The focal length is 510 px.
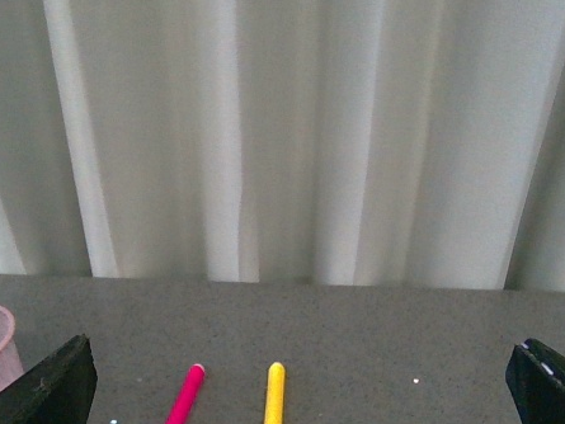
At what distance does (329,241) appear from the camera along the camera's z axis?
64.3 cm

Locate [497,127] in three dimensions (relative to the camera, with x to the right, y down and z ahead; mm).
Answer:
(231, -91, 566)

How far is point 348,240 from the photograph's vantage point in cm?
62.6

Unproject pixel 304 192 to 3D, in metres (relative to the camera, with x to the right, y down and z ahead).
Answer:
(0.026, -0.024, 0.645)

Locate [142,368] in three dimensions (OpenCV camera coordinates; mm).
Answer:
(-141, 159, 496)

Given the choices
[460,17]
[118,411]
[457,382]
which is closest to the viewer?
[118,411]

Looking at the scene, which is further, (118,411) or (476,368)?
(476,368)

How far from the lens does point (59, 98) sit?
0.589 metres

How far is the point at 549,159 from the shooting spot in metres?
0.622

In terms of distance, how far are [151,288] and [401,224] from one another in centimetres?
33.1

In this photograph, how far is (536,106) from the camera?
539mm

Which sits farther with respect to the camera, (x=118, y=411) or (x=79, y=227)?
(x=79, y=227)

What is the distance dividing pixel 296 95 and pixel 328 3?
102mm

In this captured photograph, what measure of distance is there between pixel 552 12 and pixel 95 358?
0.564 meters

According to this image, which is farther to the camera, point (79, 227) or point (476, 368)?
point (79, 227)

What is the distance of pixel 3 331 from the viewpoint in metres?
0.394

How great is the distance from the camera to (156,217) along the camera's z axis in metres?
0.646

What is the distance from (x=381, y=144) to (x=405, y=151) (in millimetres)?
48

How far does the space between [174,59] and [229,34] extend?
9.1cm

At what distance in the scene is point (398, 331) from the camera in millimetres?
561

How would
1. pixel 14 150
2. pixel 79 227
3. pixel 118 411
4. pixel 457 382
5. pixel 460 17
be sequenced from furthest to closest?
1. pixel 79 227
2. pixel 14 150
3. pixel 460 17
4. pixel 457 382
5. pixel 118 411

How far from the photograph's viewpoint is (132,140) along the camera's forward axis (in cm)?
58.2
